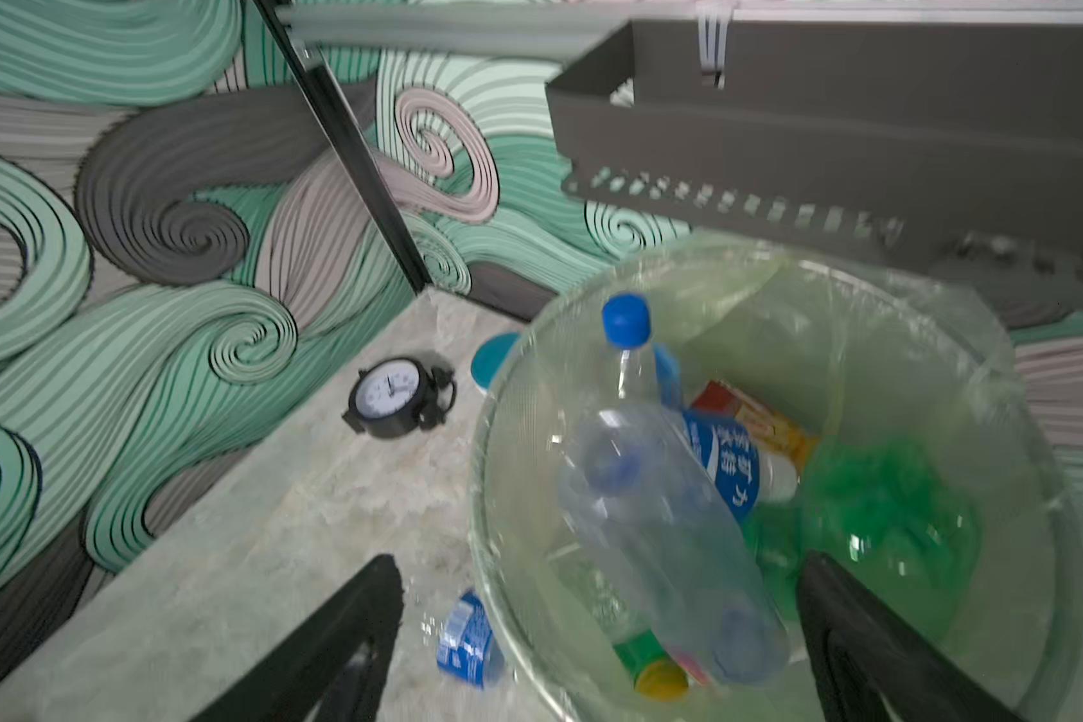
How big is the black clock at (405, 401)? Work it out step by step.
Actual span ≈ 13.3 cm
Edge pixels: (354, 385), (445, 414)
Span in the image = √((445 − 354)² + (414 − 385)²) = 96 px
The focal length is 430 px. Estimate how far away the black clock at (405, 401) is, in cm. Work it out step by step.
Depth = focal length × actual span / span in the image = 430 × 13.3 / 96 = 59.6 cm
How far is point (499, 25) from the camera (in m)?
0.38
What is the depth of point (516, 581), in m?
0.18
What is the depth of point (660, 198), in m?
0.24
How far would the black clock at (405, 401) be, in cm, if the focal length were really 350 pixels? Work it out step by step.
Depth = focal length × actual span / span in the image = 350 × 13.3 / 96 = 48.5 cm
